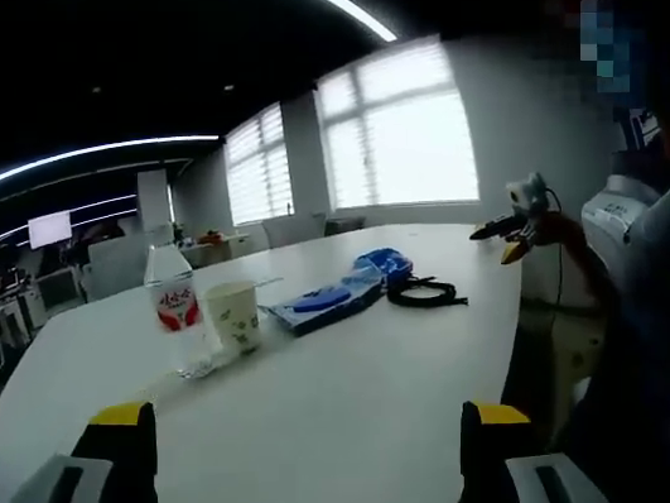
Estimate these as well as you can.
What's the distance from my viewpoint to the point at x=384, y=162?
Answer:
Approximately 2.71 m.
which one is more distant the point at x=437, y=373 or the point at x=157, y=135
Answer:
The point at x=157, y=135.
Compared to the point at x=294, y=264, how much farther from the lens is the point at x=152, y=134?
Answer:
Approximately 2.50 m.
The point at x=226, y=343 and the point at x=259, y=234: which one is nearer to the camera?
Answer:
The point at x=226, y=343.
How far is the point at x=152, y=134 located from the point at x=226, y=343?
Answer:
Approximately 4.70 m.
